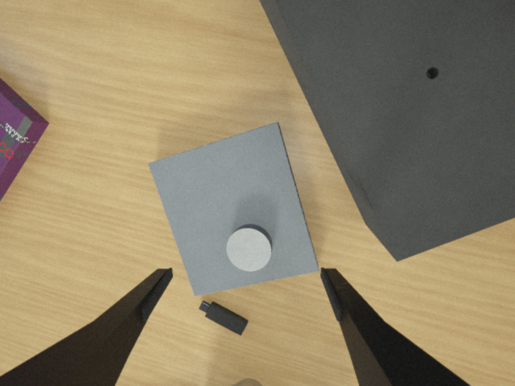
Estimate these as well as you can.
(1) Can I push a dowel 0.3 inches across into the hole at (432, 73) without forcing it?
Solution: no
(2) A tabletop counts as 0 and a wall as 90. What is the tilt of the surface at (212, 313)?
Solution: approx. 1 deg
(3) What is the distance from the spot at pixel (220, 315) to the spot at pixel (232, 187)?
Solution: approx. 4.0 inches
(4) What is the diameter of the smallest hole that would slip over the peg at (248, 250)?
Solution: approx. 1.2 inches
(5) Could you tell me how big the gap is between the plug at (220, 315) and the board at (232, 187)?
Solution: approx. 0.3 inches
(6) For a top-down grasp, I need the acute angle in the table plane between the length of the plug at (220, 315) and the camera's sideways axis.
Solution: approx. 25 deg
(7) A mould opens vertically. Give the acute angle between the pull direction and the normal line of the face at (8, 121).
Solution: approx. 0 deg
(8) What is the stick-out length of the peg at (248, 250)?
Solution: approx. 0.4 inches
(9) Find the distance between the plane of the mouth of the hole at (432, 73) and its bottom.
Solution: approx. 0.3 inches
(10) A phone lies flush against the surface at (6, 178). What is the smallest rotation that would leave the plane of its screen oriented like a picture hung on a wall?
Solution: approx. 0 deg
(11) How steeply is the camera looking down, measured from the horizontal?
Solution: approx. 77 deg
